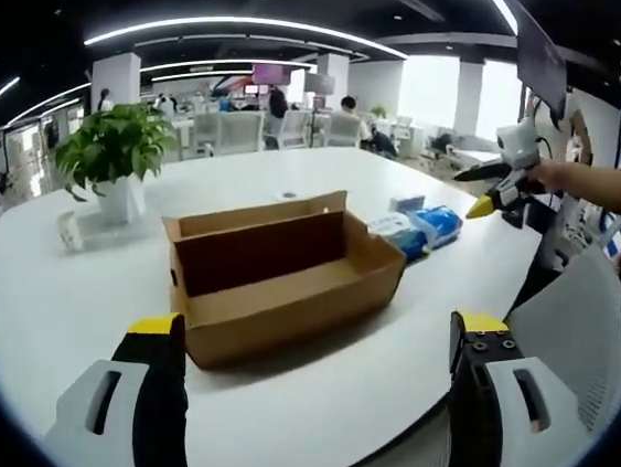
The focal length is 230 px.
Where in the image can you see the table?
[63, 312]

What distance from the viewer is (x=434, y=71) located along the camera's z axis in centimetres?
393.9

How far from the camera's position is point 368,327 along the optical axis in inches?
11.93

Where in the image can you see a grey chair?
[579, 324]

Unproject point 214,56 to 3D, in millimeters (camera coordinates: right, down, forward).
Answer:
(-2746, -4859, 4759)

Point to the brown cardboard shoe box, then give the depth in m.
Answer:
(282, 274), 0.387 m

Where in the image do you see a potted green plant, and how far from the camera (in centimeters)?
(117,158), 37.3 centimeters

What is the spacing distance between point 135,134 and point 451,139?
16.630 feet

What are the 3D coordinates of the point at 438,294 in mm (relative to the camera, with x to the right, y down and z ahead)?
(220, 109, 354)

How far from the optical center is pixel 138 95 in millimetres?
3698

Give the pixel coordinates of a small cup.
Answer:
[68, 229]

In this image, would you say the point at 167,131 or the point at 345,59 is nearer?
the point at 167,131

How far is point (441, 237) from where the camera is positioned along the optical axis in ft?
1.529

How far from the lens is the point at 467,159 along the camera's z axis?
1864 millimetres

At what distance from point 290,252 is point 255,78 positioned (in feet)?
11.123

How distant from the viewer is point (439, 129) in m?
4.100

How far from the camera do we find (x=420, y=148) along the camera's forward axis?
4.455 meters

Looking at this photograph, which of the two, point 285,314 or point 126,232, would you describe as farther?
point 126,232

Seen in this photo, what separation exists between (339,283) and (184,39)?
5.772 metres

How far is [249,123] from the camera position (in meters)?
1.949

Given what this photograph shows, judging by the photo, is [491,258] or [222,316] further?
[491,258]

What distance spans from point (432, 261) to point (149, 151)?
27.25 inches
